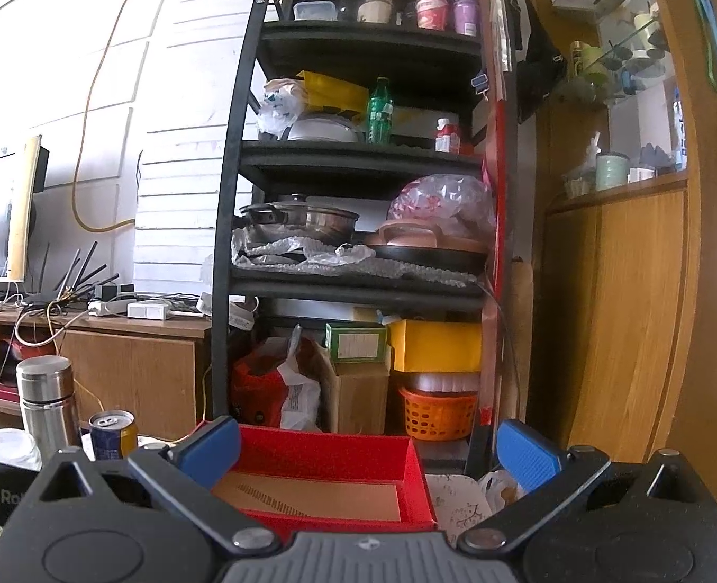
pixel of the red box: column 324, row 465
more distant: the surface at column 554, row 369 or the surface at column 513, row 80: The surface at column 554, row 369
